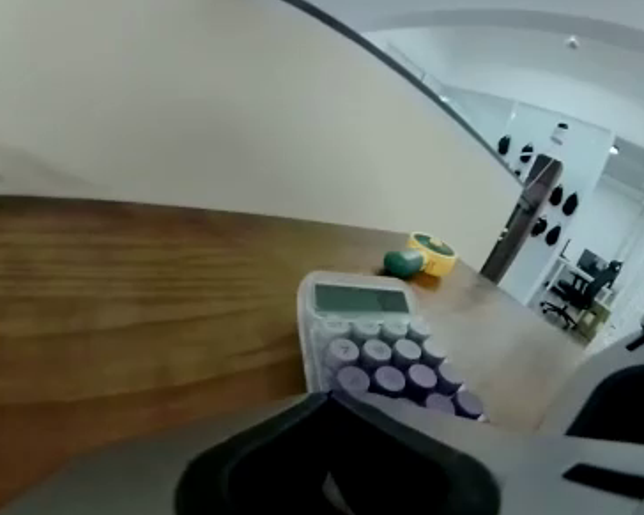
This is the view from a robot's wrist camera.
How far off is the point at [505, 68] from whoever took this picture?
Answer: about 269.8 cm
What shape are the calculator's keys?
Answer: Round
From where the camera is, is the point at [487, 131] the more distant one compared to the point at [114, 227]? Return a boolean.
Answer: true
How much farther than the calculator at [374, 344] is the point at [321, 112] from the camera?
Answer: about 17.8 cm
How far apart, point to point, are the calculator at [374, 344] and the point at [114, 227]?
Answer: about 24.0 cm
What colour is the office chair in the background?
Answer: Black
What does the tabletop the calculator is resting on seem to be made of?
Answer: It seems to be made of wood or a wood-look laminate.
